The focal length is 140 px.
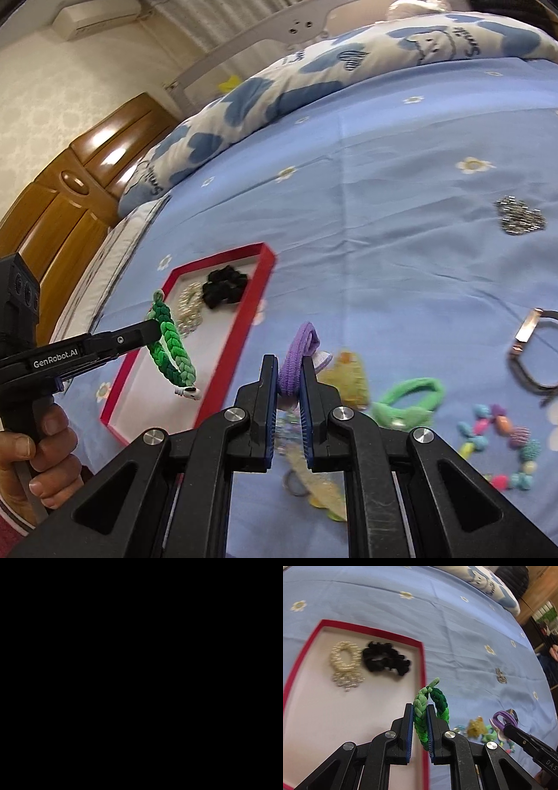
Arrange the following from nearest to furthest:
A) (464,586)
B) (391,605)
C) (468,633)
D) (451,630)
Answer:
(391,605) < (451,630) < (468,633) < (464,586)

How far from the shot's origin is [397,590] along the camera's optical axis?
37.2 centimetres

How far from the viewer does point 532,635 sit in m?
1.473

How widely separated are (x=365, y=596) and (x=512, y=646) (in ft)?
2.236

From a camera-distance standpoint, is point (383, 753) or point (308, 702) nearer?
point (383, 753)

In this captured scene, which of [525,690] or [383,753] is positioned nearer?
[383,753]

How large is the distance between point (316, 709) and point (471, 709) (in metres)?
0.286

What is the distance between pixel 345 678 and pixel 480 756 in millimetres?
202

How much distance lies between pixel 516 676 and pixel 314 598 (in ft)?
2.348

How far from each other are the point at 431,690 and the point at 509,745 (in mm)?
302

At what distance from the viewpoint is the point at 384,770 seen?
52mm

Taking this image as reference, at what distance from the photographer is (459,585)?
64.2 cm

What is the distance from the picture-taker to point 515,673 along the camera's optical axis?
0.453 m

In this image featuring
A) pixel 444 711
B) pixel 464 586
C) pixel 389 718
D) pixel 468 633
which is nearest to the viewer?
pixel 444 711

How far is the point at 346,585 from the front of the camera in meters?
0.294

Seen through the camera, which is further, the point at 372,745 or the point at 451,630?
the point at 451,630

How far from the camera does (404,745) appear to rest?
0.074 m

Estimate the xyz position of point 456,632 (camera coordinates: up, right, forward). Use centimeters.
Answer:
(13.5, 10.6, 38.4)

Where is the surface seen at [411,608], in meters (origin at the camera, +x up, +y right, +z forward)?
(0.195, -0.027, 0.351)

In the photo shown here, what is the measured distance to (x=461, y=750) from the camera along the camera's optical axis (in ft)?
0.217

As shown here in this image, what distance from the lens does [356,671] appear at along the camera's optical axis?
20.5 centimetres

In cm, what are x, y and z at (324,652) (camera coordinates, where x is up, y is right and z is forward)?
(4.3, -16.9, 19.8)

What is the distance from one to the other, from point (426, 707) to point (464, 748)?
5.7 cm
